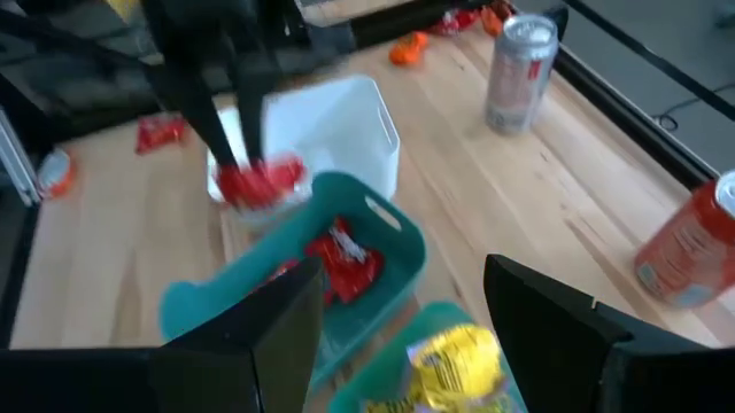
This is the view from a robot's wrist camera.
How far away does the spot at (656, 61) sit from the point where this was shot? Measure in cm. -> 176.2 cm or so.
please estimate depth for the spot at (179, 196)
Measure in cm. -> Approximately 47.0 cm.
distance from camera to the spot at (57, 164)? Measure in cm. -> Roughly 50.2 cm from the viewpoint.
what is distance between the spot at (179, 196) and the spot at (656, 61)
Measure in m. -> My estimate is 2.163 m.
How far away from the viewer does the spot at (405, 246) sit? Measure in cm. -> It's about 34.9 cm away.
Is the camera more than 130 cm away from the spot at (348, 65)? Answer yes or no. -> No
